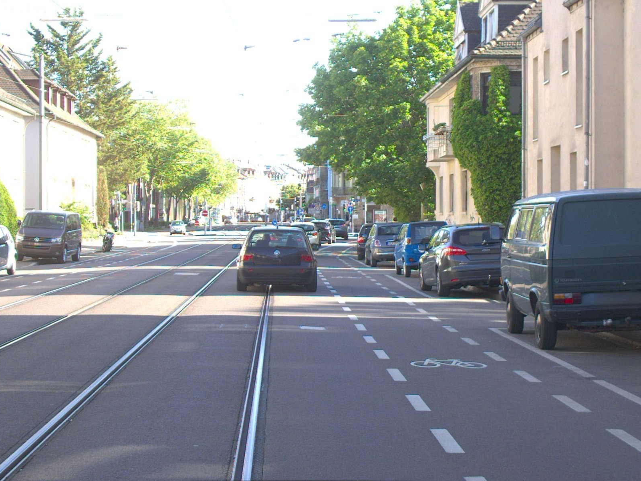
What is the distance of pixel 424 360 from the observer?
15428 mm

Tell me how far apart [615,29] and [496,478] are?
74.1 ft

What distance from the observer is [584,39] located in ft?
105

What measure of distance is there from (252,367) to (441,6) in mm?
54789

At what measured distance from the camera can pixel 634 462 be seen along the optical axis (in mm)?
9075

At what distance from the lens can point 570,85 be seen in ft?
110

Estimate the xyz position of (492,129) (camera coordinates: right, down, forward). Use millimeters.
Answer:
(5651, -3640, 45279)

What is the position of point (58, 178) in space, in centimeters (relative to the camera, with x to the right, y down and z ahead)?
(-1446, -336, 7543)

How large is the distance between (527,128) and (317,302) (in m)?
20.9

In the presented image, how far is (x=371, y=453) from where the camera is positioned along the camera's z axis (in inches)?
364

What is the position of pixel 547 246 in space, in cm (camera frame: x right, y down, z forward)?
(280, 8, 1702)

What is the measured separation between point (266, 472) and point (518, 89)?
37885 millimetres

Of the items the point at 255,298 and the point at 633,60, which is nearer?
the point at 255,298

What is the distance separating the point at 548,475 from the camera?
28.1ft

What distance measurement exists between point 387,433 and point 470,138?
36.4m

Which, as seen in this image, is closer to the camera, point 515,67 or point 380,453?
point 380,453

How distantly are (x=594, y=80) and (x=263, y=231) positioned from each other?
8.69 meters

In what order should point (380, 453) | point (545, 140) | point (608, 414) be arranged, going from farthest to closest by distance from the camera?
point (545, 140), point (608, 414), point (380, 453)

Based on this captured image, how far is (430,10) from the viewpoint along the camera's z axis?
6663 cm

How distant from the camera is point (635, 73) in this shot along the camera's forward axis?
29.6 metres

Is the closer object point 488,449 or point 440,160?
point 488,449

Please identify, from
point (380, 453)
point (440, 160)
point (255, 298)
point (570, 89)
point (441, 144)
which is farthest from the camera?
point (441, 144)

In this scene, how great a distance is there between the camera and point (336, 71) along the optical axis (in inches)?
2639
